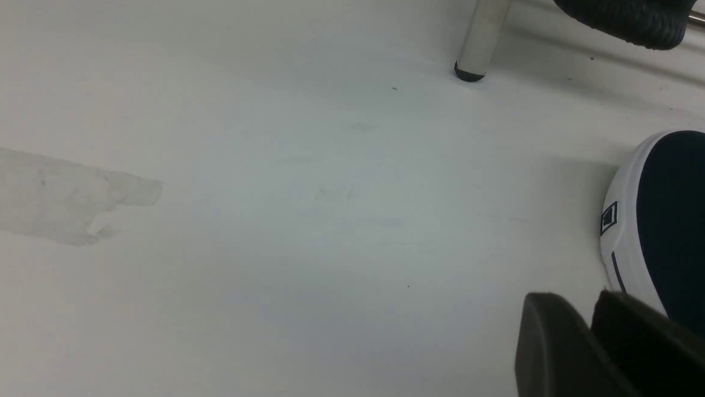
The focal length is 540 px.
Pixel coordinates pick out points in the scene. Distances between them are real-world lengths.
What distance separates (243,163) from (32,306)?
11.7 cm

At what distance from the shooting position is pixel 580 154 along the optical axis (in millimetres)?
349

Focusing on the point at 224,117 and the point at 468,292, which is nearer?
the point at 468,292

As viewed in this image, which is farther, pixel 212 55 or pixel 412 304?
pixel 212 55

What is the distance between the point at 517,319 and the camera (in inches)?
9.91

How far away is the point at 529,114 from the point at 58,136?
286mm

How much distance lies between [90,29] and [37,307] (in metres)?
0.203

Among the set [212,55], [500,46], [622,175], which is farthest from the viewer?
[500,46]

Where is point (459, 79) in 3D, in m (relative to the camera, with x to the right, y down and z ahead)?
(0.076, -0.084, 0.386)

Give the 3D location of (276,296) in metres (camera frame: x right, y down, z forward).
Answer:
(-0.033, 0.043, 0.239)

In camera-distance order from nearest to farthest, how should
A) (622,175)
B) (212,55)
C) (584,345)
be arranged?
(584,345) < (622,175) < (212,55)

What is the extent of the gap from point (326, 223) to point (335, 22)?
0.201 m

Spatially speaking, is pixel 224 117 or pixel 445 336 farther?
pixel 224 117

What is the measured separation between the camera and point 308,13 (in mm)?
414

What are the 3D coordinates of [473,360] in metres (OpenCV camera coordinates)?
(0.052, 0.070, 0.233)

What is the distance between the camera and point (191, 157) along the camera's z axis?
28.9 cm

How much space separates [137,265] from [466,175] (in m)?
0.181

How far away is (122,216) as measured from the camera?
10.06 inches

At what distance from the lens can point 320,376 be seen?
21.8 cm

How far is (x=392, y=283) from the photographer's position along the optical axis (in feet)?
0.834

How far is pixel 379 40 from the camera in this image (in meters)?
0.404

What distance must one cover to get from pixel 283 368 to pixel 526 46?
336 millimetres

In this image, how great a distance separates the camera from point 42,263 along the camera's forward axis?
23.3 cm
